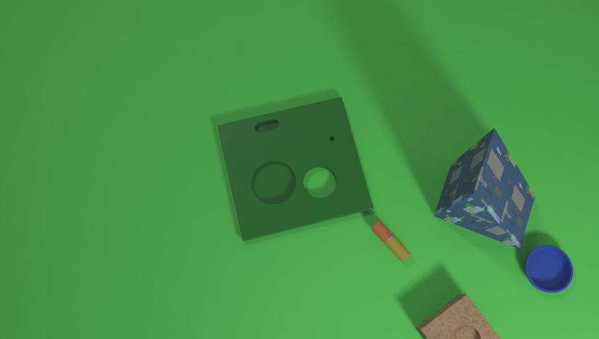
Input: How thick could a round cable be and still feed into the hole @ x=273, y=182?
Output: around 5.2 cm
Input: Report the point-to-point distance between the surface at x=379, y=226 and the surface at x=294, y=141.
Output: around 13.9 cm
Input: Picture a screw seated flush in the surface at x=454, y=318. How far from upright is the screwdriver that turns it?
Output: around 0 deg
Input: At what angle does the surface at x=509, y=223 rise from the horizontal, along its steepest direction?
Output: around 53 deg
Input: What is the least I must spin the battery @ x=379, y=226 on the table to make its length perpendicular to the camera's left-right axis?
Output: around 44 deg
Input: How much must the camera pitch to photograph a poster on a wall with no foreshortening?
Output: around 76 deg
